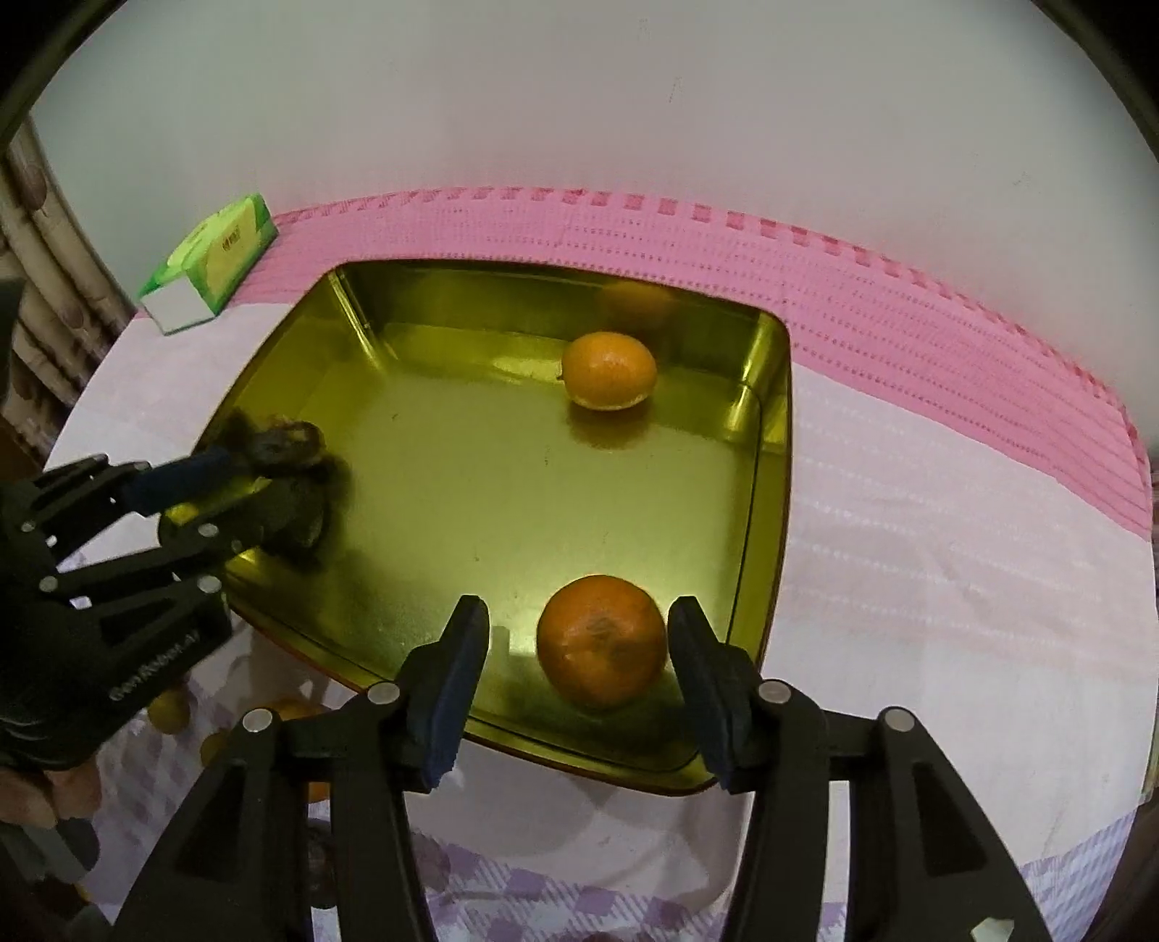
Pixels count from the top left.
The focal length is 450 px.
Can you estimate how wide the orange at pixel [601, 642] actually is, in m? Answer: Close to 0.039 metres.
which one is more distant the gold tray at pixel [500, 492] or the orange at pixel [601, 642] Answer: The gold tray is deeper.
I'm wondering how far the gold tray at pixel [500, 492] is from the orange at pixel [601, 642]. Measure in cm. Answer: I'd say 8.5 centimetres.
